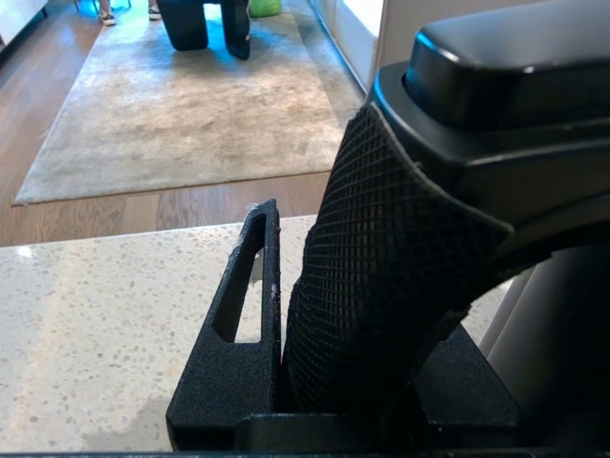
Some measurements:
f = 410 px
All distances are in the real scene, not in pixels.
1. Tell me how far it is between the spot at pixel x=16, y=225 and the spot at pixel x=344, y=55.
1.8 m
2. Depth-wise, which is further back, the spot at pixel x=16, y=225 or the spot at pixel x=328, y=128?
the spot at pixel x=328, y=128
3. Based on this photo, what's the distance between the spot at pixel x=175, y=46 and the spot at pixel x=328, y=128?
1.4 m
4. How far back from the lens is the spot at pixel x=175, y=46?
2.7 m
5. Tell me the distance from the camera to the spot at pixel x=18, y=137.
2.0 m
6. Am I right that the spot at pixel x=25, y=287 is closer to the camera than the spot at pixel x=10, y=126, or not? Write 1 for yes and 0 for no.
1
7. So how far away from us is the spot at pixel x=344, y=55 in this picture?
2.3 m
